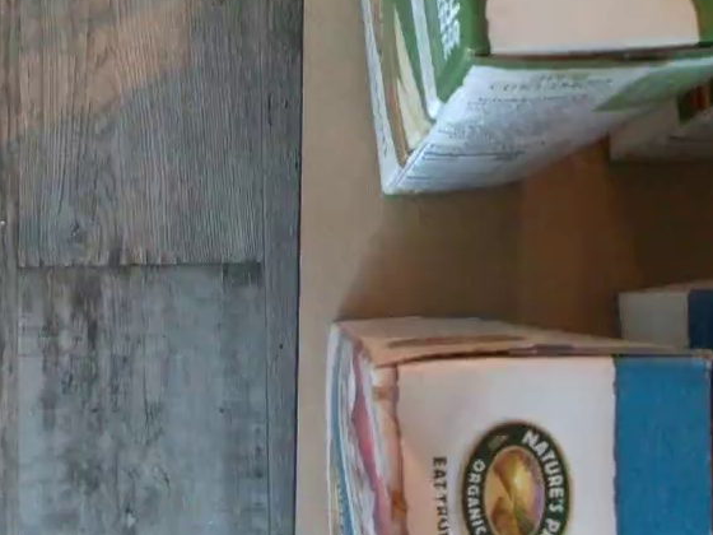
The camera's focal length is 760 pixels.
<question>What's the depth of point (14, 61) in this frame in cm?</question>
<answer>Point (14, 61) lies at roughly 42.8 centimetres from the camera.</answer>
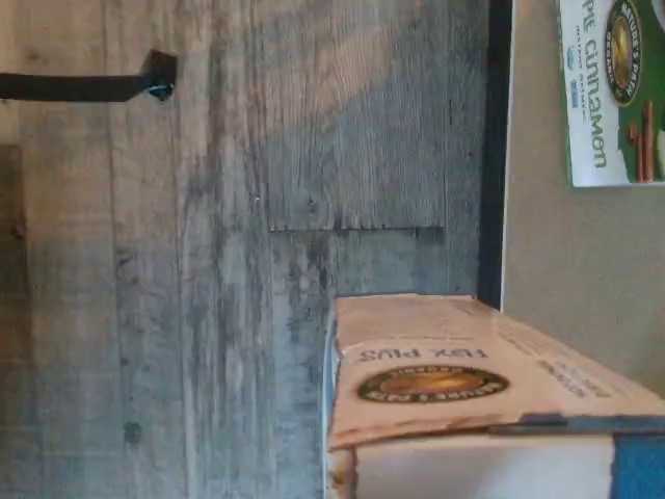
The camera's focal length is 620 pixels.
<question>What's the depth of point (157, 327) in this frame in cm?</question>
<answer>Point (157, 327) lies at roughly 47.7 centimetres from the camera.</answer>
